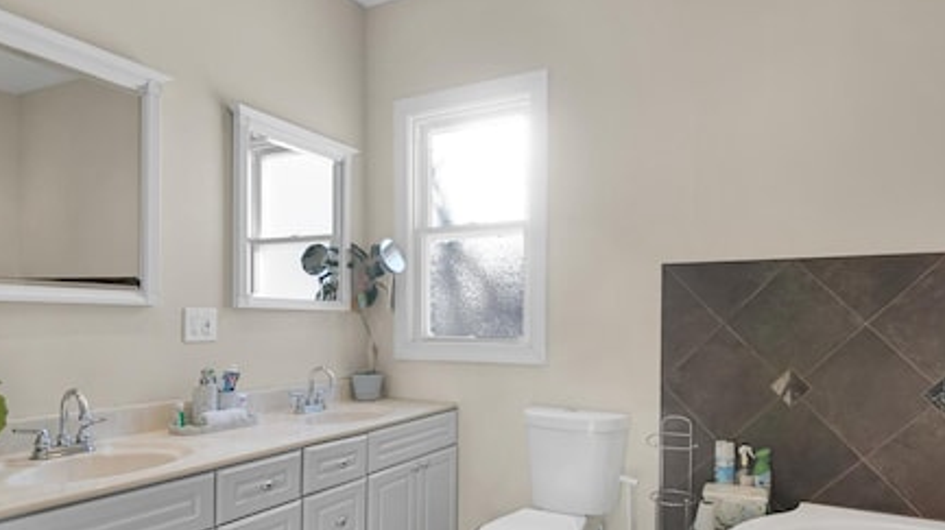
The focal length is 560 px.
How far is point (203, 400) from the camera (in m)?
2.01
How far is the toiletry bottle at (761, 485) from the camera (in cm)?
199.6
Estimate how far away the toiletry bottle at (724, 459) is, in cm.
202.9
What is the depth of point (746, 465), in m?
2.03
